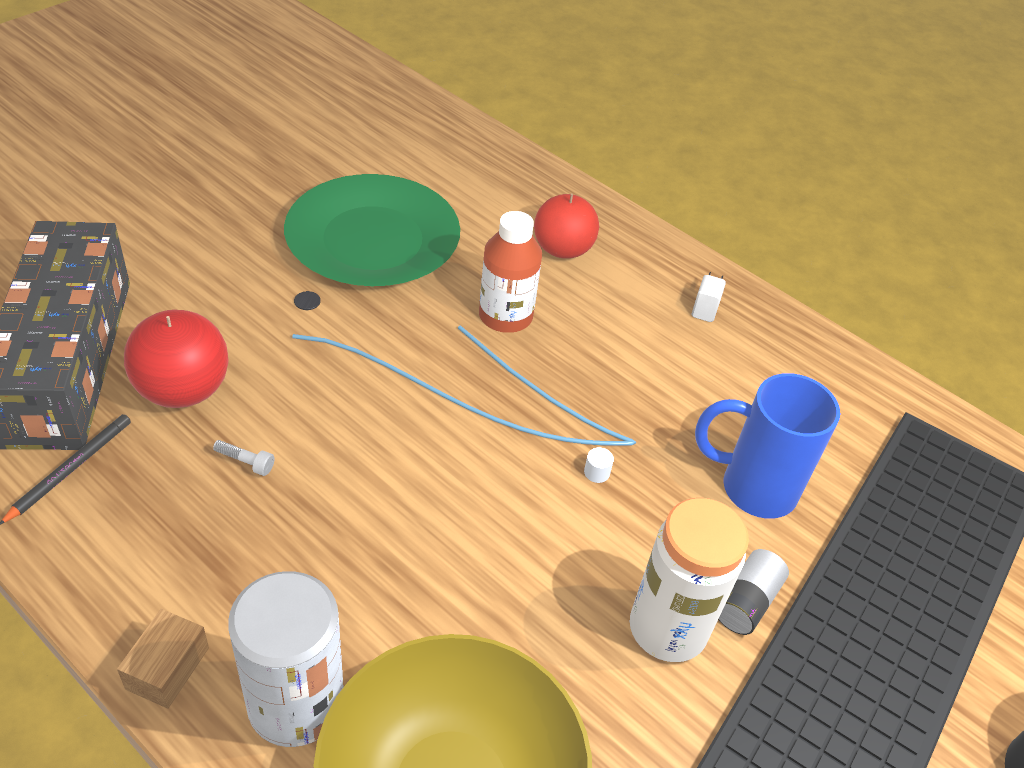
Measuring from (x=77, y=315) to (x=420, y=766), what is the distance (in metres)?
0.456

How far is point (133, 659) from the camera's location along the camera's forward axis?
69.8 centimetres

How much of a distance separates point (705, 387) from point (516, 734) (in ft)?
1.271

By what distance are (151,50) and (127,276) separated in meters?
0.423

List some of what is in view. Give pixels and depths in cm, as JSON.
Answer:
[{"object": "mug", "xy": [772, 449], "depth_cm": 80.5}, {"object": "bottle", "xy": [510, 275], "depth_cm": 93.0}]

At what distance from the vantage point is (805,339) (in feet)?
3.330

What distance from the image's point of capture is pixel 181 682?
2.345 feet

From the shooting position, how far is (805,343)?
3.317 feet

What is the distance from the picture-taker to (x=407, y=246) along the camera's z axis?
104.9 centimetres

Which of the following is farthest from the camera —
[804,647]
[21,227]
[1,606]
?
[1,606]

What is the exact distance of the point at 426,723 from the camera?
71.3 centimetres

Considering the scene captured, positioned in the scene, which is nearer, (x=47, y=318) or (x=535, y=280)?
(x=47, y=318)

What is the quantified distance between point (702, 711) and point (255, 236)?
0.629 metres

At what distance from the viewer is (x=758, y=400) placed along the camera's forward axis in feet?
2.640

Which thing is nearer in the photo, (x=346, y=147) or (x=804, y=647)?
(x=804, y=647)

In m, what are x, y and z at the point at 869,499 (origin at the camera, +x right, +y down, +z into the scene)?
(0.300, 0.097, 0.867)

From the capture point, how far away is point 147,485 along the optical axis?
830 mm

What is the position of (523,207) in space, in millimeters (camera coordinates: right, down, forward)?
(12, -190, 1115)
